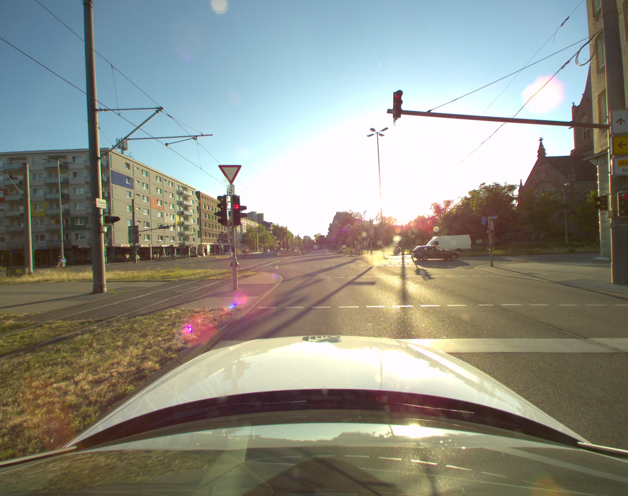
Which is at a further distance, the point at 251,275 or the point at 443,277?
the point at 251,275

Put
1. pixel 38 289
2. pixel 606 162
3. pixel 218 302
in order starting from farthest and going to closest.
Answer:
pixel 38 289 > pixel 606 162 > pixel 218 302

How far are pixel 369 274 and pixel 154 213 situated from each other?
59.0 meters

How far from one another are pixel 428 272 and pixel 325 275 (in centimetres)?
595

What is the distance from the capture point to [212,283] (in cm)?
1115

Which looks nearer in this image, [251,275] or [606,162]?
[606,162]

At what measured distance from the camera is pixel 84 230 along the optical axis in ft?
142

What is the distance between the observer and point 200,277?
13.4 metres

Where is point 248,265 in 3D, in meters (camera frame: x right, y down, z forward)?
(-6.87, 1.79, 23.06)

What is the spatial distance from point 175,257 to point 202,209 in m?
27.4

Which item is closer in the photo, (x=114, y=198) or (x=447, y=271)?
(x=447, y=271)

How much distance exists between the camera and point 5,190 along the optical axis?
143ft

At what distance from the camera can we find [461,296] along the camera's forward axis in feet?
22.8

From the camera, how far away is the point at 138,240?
4365cm

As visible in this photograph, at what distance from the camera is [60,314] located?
241 inches

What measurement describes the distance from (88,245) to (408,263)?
5427 cm

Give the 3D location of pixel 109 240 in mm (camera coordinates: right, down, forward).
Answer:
(-38268, -1184, 42968)

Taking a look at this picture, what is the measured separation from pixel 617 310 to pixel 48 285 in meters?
20.5

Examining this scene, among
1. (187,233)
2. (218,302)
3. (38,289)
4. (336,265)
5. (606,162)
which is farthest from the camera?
(187,233)

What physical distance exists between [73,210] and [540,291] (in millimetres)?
63729

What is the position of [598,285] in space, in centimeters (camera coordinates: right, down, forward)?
(999, 136, 840)

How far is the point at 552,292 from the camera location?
7.36 meters

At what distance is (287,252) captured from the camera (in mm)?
58713
